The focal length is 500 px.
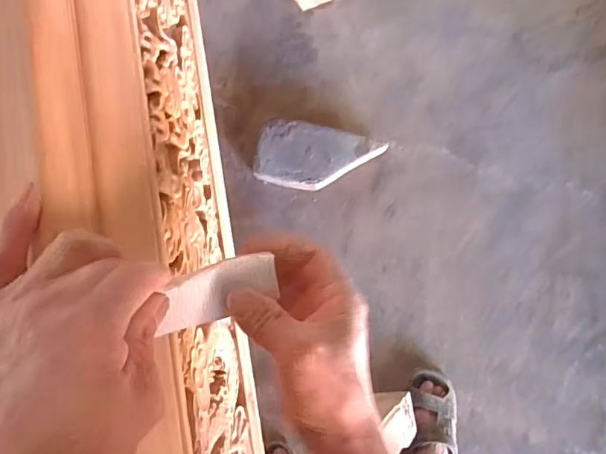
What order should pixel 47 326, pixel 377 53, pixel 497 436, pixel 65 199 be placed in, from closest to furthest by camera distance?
pixel 47 326 → pixel 65 199 → pixel 497 436 → pixel 377 53

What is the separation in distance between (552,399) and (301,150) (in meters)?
0.779

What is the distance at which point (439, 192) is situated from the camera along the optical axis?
1.191m

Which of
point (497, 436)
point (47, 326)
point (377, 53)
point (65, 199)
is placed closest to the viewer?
point (47, 326)

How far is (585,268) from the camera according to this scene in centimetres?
112.4

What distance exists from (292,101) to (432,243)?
0.483 m

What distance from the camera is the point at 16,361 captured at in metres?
0.224

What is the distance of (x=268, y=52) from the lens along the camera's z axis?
4.165ft

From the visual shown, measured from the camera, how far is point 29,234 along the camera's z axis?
26.9cm

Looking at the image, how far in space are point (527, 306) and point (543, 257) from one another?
0.122 m

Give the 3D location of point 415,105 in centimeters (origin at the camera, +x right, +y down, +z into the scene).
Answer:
(27.2, -29.4, 121.8)

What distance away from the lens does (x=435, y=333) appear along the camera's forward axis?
117.0 cm

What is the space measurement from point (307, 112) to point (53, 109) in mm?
974

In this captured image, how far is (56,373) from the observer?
0.219m

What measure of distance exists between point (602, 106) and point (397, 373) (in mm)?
796

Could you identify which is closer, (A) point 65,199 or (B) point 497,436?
(A) point 65,199

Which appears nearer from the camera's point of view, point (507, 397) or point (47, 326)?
point (47, 326)

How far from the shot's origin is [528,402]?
110.8cm

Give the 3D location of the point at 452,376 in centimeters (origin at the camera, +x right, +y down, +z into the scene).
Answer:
(33.9, 34.0, 114.5)

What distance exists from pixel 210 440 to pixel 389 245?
0.874 meters

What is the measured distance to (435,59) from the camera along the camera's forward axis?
1.205m

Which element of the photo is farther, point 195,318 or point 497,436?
point 497,436

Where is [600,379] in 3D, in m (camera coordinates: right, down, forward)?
(0.658, 0.338, 1.116)
